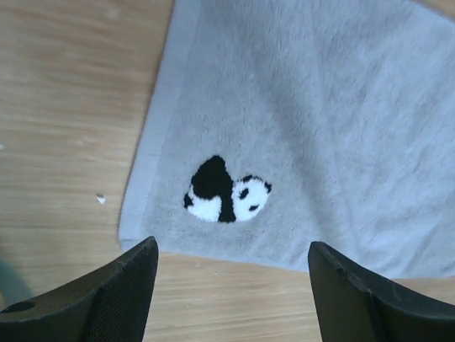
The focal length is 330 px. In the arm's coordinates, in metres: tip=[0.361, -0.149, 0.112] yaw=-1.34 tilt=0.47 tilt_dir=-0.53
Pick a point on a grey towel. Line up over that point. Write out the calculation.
Grey towel: pixel (344, 124)
Spot straight below the gripper: (189, 160)
Gap right in the picture ≈ 0.123 m
Gap up in the picture ≈ 0.014 m
Picture right, in the arm's axes = (cos(yaw), sin(yaw)) = (cos(-1.34), sin(-1.34)) = (0.229, -0.973)
Picture up, in the arm's axes = (-sin(yaw), cos(yaw)) = (0.973, 0.229)
Move = gap right × picture right + gap up × picture up = 0.123 × (0.229, -0.973) + 0.014 × (0.973, 0.229) = (0.042, -0.116) m
Target = tip + move = (0.361, -0.149) + (0.042, -0.116) = (0.403, -0.265) m
Length of the move = √(0.042² + (-0.116)²) = 0.123 m
Lined up already (within 0.02 m)? 0.123 ≥ 0.02, so no
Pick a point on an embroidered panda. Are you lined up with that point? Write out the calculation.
Embroidered panda: pixel (214, 198)
Spot straight below the gripper: (189, 160)
Gap right in the picture ≈ 0.018 m
Gap up in the picture ≈ -0.034 m
Picture right, in the arm's axes = (cos(yaw), sin(yaw)) = (cos(-1.34), sin(-1.34)) = (0.229, -0.973)
Picture up, in the arm's axes = (-sin(yaw), cos(yaw)) = (0.973, 0.229)
Move = gap right × picture right + gap up × picture up = 0.018 × (0.229, -0.973) + (-0.034) × (0.973, 0.229) = (-0.029, -0.025) m
Target = tip + move = (0.361, -0.149) + (-0.029, -0.025) = (0.332, -0.174) m
Length of the move = √((-0.029)² + (-0.025)²) = 0.038 m
Lined up (within 0.02 m)? 0.038 ≥ 0.02, so no
